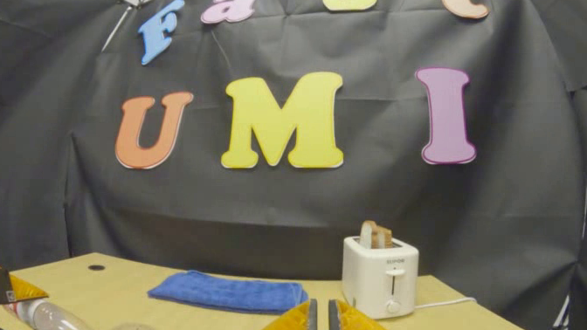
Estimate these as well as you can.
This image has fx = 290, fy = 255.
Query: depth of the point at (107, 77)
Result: 1.057 m
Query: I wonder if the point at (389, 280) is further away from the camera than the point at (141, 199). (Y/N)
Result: N
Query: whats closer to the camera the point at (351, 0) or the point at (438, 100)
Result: the point at (438, 100)
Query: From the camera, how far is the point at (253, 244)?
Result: 0.761 m
